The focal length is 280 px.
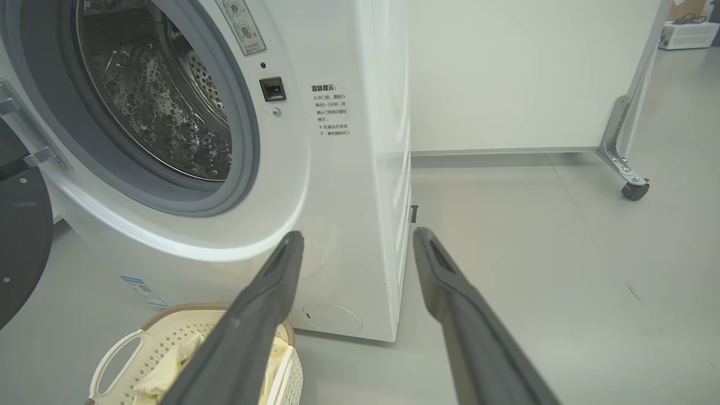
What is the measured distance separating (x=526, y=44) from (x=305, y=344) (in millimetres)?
897

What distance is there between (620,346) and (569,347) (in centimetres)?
8.4

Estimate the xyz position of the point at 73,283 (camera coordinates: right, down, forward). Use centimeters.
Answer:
(-81.8, 24.2, 76.8)

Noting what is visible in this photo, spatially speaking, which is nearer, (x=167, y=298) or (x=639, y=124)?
(x=167, y=298)

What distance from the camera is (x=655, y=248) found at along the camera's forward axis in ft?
1.93

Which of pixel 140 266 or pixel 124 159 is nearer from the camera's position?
pixel 124 159

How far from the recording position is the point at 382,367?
1.585 feet

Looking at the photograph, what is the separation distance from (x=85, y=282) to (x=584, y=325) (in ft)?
4.00

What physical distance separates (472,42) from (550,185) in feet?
1.56

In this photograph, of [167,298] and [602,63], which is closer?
[167,298]

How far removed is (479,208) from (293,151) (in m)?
0.64

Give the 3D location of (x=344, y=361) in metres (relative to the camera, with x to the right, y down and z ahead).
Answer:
(-0.024, 0.293, 0.501)

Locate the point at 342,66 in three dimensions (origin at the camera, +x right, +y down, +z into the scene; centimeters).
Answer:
(-1.2, -10.7, 22.3)

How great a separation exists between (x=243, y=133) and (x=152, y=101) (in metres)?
0.38

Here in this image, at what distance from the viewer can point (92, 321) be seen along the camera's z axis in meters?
0.65

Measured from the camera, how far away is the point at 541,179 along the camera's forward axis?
0.86m

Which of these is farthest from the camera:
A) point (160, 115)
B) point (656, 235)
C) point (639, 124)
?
point (639, 124)

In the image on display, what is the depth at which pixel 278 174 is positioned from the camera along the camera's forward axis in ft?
1.08

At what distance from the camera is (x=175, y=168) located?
1.514 feet

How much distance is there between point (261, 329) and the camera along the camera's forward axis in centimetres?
7.0

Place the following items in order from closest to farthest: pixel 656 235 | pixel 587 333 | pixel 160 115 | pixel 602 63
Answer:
pixel 587 333
pixel 160 115
pixel 656 235
pixel 602 63

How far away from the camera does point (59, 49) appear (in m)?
0.33

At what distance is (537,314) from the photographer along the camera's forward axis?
20.46 inches
